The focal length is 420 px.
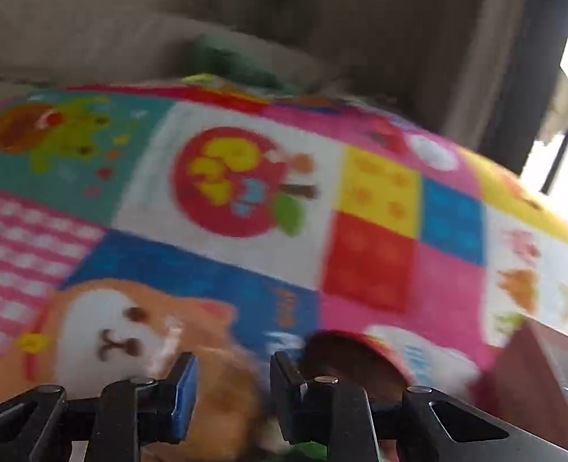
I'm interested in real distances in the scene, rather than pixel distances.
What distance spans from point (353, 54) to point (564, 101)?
84.3 centimetres

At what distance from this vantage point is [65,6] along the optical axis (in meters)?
0.984

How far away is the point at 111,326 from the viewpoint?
0.825ft

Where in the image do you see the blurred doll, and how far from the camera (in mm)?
(351, 367), 206 mm

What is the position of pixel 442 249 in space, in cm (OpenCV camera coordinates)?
(17.6, 1.8, 45.0)

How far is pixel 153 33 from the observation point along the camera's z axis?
101.2cm

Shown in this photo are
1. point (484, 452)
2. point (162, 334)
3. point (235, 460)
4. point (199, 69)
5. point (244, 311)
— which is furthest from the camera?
point (199, 69)

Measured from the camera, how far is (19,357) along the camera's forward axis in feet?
0.661

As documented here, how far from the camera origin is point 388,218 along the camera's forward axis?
0.446 meters

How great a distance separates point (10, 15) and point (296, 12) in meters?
0.864

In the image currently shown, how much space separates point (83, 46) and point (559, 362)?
4.026 ft

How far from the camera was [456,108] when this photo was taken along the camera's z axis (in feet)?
2.729

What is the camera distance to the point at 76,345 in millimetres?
226

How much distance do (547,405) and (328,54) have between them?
3.829 ft

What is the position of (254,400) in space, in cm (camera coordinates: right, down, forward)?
(-1.3, 8.0, 19.0)

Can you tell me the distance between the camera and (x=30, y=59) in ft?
3.281

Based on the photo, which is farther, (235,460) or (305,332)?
(305,332)

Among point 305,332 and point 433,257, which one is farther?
point 433,257
